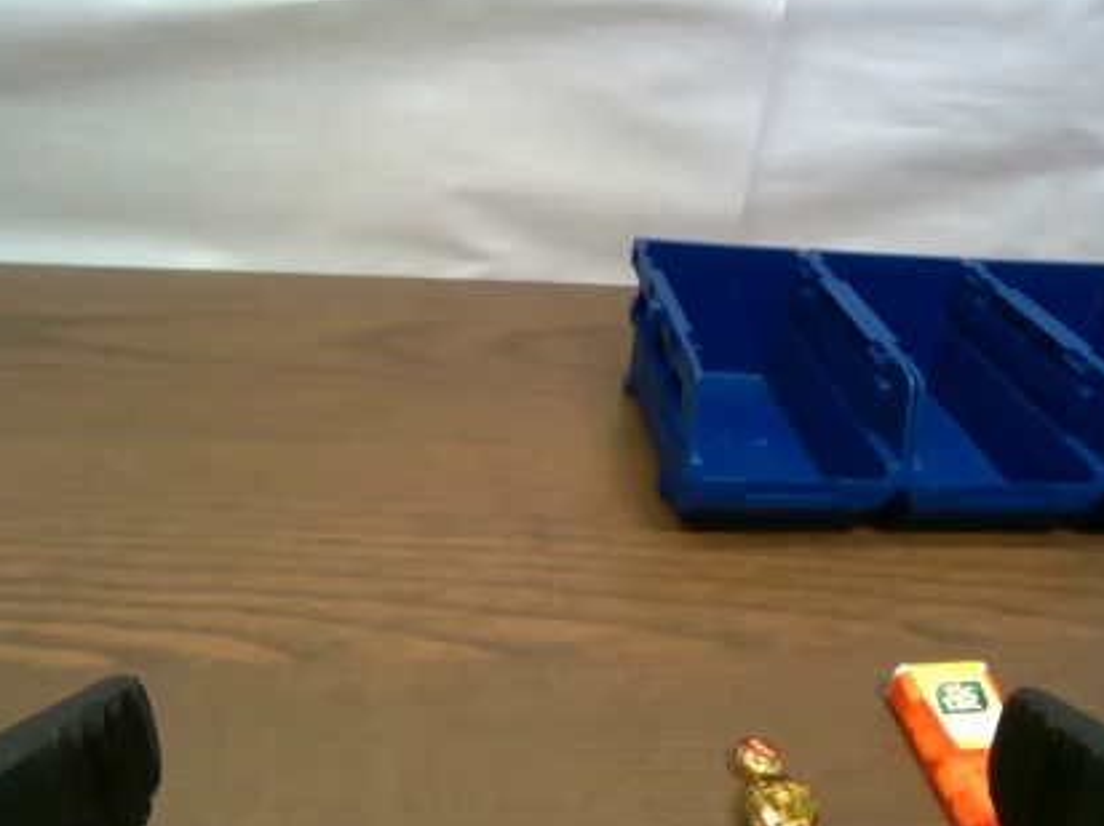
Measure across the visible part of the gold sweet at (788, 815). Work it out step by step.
Real size ≈ 2.2 cm
Edge pixels: (744, 822), (815, 812)
Size in pixels = sqrt((815 - 744)^2 + (822 - 812)^2) = 72 px
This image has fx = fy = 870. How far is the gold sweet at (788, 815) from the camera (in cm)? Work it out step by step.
Depth = focal length * real size / size in pixels = 870 * 2.2 / 72 = 26.6 cm
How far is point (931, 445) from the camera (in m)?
0.47
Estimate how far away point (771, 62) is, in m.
0.55
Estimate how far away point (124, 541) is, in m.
0.36
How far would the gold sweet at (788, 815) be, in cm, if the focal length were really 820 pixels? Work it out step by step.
Depth = focal length * real size / size in pixels = 820 * 2.2 / 72 = 25.1 cm
